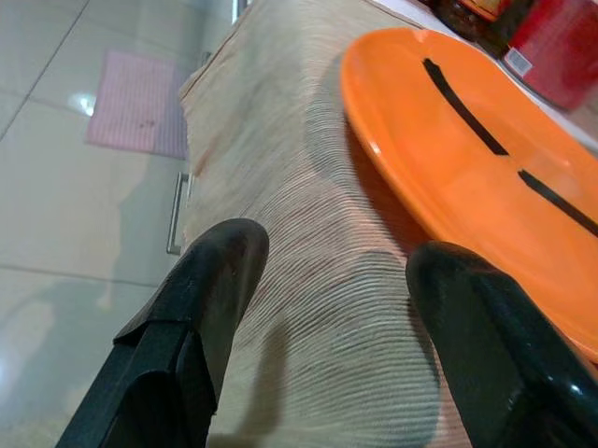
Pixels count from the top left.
How far would I have to move to get from the plate seen at [466, 159] to pixel [147, 157] in a straight line?
[A] 672 mm
[B] 1080 mm
[C] 2788 mm
[D] 1735 mm
[B] 1080 mm

I need to know which of pixel [182, 286] and pixel [389, 117] is farther from the camera.
[A] pixel [389, 117]
[B] pixel [182, 286]
[A] pixel [389, 117]

Find the distance between pixel [229, 209] and the camera.
[A] 107 mm
[B] 55 mm
[C] 207 mm
[D] 401 mm
[C] 207 mm

What depth does the camera see the plate seen at [466, 159] at?
[A] 195 mm
[B] 369 mm
[C] 699 mm
[D] 103 mm
[A] 195 mm

